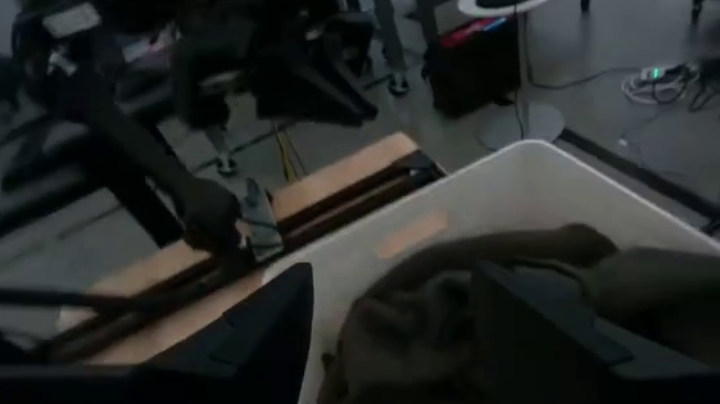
I'd like to know the distance between the point at (497, 208) and the bin wall seen at (454, 202). Give it in m. 0.047 meters
The bin wall seen at (454, 202) or the point at (706, 355), which one's closer? The point at (706, 355)
Let me know the depth of the point at (671, 151). Give it in m. 1.601 meters
Which is nearest the camera out of the point at (86, 219) and the point at (365, 175)? The point at (365, 175)
The point at (566, 44) — depth? Give it in m. 2.372 meters
Say the depth of the point at (248, 41). Give it in m. 0.284 meters
Measure how far the point at (671, 151) and the point at (706, 355) are from each other. Give it in m. 1.664 meters
